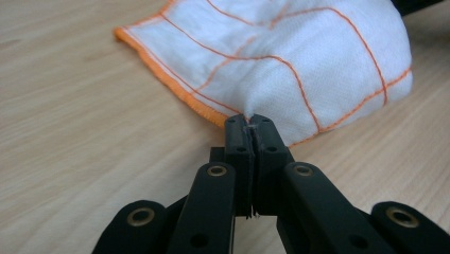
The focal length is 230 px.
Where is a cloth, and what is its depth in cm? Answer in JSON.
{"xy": [298, 61], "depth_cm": 10.7}
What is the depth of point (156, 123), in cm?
14.3
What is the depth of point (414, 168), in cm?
12.8
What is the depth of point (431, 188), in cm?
12.2
